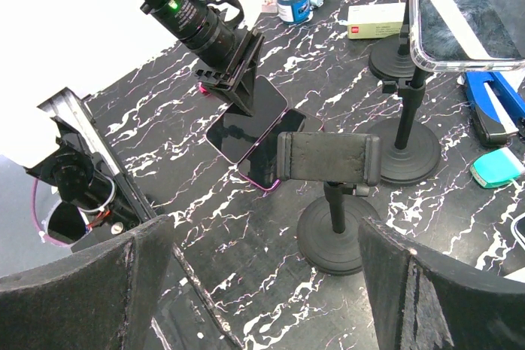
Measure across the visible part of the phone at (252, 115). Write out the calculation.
Real span ≈ 15.1 cm
Endpoints: (218, 151), (277, 90)
Apparent span = √((277 - 218)² + (151 - 90)²) = 85 px
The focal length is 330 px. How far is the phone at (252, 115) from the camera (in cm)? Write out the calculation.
Distance = focal length × real span / apparent span = 330 × 15.1 / 85 = 58.6 cm
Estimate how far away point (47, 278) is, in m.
0.074
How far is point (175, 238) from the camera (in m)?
0.481
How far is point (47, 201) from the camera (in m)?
0.563
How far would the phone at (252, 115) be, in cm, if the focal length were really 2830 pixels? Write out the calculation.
Distance = focal length × real span / apparent span = 2830 × 15.1 / 85 = 502.7 cm
